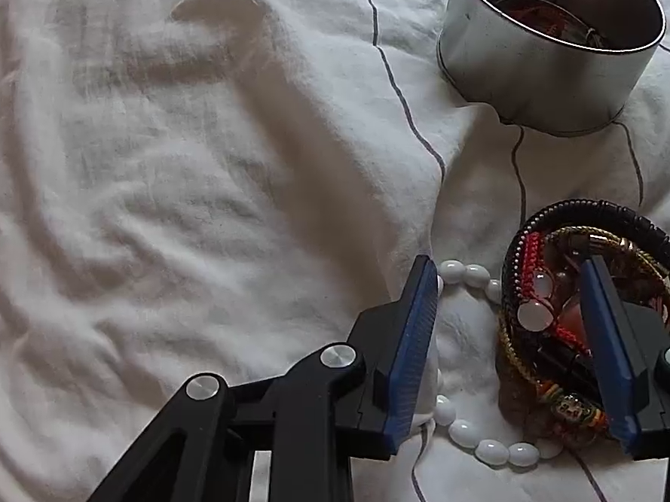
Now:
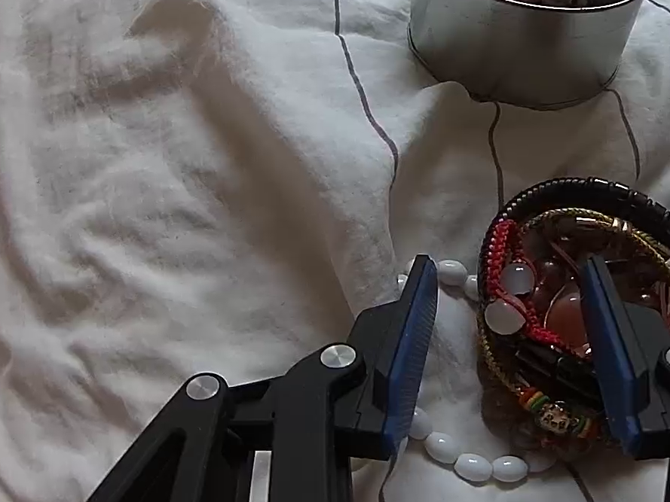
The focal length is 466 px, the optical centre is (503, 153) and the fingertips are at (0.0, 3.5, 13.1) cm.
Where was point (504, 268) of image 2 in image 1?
[533, 274]
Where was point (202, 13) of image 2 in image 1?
[253, 9]
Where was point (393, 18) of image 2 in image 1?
[425, 36]
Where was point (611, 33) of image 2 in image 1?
[627, 74]
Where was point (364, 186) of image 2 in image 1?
[415, 194]
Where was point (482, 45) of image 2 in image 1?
[512, 72]
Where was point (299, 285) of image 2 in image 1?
[342, 280]
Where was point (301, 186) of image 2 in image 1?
[354, 187]
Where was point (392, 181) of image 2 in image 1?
[440, 191]
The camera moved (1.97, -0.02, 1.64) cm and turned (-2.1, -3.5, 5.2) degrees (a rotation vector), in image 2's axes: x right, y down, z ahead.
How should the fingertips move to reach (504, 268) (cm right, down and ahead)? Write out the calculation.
In image 1: (533, 274)
Lens distortion: small
Without the rotation = (533, 274) rotated by (2.1, 3.5, -5.2) degrees = (571, 252)
Shift in x = 571 - 504 = 67 px
Pixels from centre = 571 - 503 = 68 px
Depth = (focal length * move right - pixels from centre * move ahead) / shift = (466 * 1.97 - 68 * 1.64) / 67 = (918.02 - 111.52) / 67 = 806.5 / 67 = 12.0 cm
Right of the camera = (x - centre x) * depth / focal length = (504 - 503) * 12.0 / 466 = 0.0 cm
Down from the camera = (y - centre y) * depth / focal length = (268 - 153) * 12.0 / 466 = 3.0 cm
Offset = (right, down, depth) - fingertips = (0.0, 3.0, 12.0) - (0.0, 3.5, 13.1) = (0.0, -0.5, -1.1) cm
Between the fingers? yes
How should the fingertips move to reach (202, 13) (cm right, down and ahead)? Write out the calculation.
In image 1: (253, 9)
Lens distortion: too large to triangulate
Estimated depth: about 13.7 cm
Right of the camera: about -10.9 cm
Down from the camera: about -5.1 cm
Offset = (right, down, depth) - fingertips = (-10.9, -5.1, 13.7) - (0.0, 3.5, 13.1) = (-10.9, -8.6, 0.6) cm
Between the fingers? no
